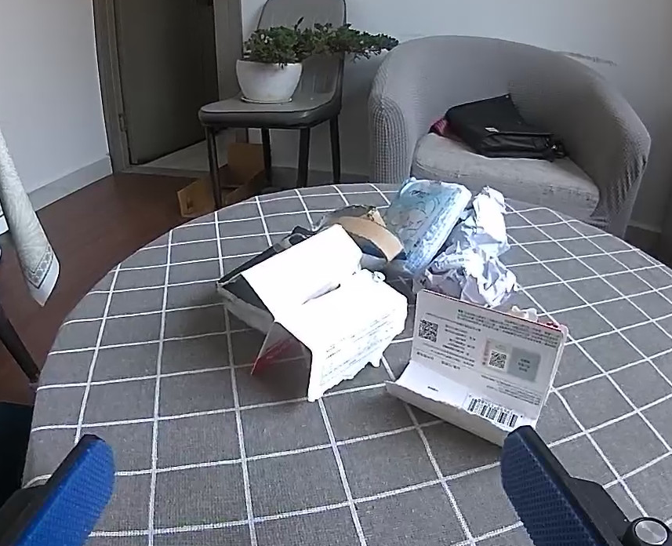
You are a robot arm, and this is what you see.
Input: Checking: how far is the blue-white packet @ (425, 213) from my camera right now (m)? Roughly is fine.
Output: 0.32 metres
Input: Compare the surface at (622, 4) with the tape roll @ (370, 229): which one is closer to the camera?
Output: The tape roll @ (370, 229)
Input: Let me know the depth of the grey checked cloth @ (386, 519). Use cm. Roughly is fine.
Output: 17 centimetres
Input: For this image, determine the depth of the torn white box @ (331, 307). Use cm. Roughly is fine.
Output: 23 centimetres
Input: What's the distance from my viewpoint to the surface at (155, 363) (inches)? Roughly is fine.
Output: 10 inches
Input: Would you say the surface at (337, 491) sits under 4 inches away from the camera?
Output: No
